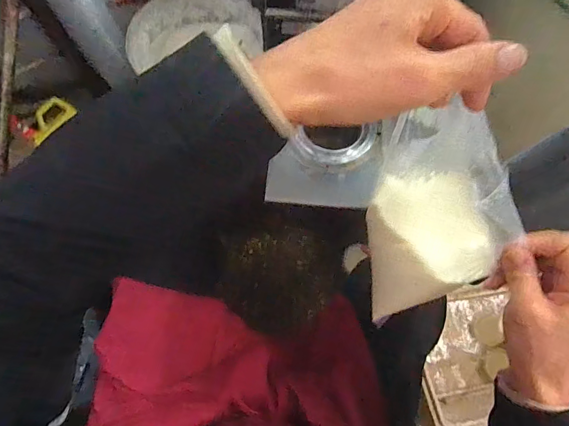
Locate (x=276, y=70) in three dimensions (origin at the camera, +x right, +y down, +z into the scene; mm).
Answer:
(-4, -76, 199)

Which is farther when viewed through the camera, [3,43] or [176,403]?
[3,43]

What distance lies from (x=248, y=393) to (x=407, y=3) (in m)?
0.478

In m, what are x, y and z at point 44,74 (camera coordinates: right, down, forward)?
(-0.543, -0.313, 0.846)

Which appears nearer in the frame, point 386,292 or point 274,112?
point 274,112

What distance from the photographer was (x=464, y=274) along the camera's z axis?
0.388 metres

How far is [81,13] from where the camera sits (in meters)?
0.758

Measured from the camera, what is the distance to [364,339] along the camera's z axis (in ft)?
1.764

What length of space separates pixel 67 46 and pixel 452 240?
3.052 ft

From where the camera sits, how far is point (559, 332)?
30.6 centimetres

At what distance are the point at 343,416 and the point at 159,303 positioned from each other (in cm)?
29.3

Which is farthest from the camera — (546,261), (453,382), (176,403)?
(453,382)

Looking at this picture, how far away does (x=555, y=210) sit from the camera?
1.323ft

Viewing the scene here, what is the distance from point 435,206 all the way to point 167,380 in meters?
0.395

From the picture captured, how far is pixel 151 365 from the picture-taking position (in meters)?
0.486

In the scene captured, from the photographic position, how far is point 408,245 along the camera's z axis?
1.368 feet

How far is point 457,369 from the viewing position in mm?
937

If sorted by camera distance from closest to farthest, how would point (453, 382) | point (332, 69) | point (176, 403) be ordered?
point (332, 69), point (176, 403), point (453, 382)

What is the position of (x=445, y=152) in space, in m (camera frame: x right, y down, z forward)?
(0.138, -0.052, 0.322)

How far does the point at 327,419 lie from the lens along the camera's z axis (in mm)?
503

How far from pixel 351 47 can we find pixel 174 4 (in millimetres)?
539

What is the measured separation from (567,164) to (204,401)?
501 millimetres

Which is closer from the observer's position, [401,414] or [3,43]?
[401,414]
